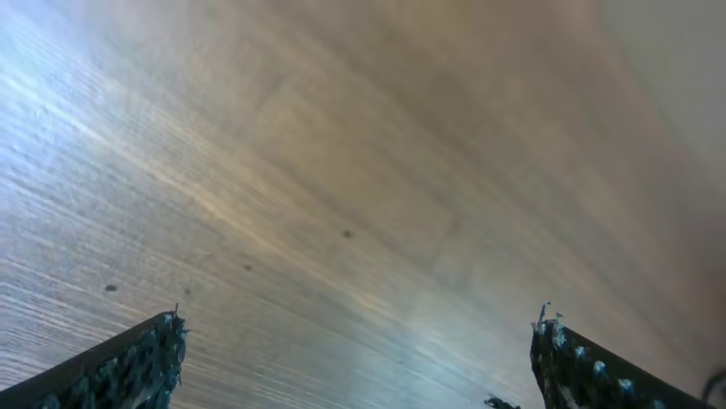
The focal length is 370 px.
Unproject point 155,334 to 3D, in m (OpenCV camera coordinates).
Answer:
(-0.048, 0.030, 0.084)

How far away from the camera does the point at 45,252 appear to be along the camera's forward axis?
17.4 centimetres

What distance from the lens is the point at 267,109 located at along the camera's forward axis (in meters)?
0.225

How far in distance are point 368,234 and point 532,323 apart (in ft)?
0.620

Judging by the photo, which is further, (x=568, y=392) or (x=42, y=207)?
(x=42, y=207)

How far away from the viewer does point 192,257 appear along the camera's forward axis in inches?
8.00

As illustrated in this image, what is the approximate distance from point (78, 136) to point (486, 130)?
0.911 ft

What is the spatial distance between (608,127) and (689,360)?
0.328 meters

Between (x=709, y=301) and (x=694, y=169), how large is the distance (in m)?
0.181

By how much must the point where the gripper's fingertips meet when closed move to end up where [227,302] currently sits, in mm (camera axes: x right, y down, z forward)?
(-78, 22, 116)

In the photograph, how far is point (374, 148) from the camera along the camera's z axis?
0.850ft

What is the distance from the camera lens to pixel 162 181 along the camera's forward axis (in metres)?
0.197

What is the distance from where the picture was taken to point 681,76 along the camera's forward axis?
39.9cm

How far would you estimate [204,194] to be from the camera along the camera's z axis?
0.207 metres

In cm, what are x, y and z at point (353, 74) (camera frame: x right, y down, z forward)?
(-0.7, -9.0, 25.2)

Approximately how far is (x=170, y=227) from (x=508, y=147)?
269 mm

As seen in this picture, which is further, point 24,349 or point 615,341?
point 615,341

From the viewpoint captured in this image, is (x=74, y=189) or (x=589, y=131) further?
(x=589, y=131)

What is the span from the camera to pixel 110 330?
18.5cm

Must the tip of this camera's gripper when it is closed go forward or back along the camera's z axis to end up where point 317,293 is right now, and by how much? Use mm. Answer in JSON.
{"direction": "forward", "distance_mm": 141}

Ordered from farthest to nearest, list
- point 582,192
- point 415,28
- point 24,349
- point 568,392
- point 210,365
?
point 582,192, point 415,28, point 210,365, point 24,349, point 568,392

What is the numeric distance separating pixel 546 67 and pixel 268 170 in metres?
0.285

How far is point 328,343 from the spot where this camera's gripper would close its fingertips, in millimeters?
156

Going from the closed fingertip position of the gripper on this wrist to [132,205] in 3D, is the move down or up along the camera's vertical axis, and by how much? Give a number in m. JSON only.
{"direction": "up", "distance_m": 0.034}

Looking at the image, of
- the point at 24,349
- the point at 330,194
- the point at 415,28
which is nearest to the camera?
the point at 24,349

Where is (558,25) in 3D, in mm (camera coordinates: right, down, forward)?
(191, -176, 358)

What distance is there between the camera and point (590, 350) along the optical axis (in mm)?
75
